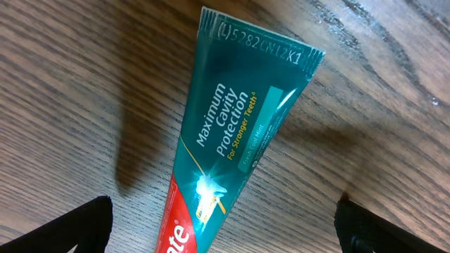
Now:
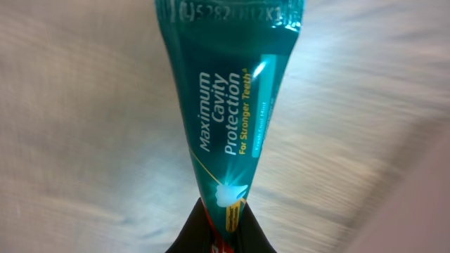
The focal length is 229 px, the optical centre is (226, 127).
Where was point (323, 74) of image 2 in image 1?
out of view
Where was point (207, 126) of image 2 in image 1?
moved
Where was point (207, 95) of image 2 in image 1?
moved
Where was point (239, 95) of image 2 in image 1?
moved
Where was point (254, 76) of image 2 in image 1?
moved
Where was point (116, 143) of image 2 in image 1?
[100, 120]
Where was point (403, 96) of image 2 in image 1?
out of view
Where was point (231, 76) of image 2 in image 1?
moved
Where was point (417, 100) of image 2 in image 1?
out of view
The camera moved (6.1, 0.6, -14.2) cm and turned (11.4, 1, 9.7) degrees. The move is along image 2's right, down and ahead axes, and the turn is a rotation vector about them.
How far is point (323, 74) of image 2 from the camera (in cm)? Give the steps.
Same point in image 1: out of view, so can't triangulate
Depth by eye ≈ 20.3 cm
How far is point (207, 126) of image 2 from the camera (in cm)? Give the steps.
Same point in image 1: it moved, so can't triangulate
Depth by eye ≈ 5.5 cm
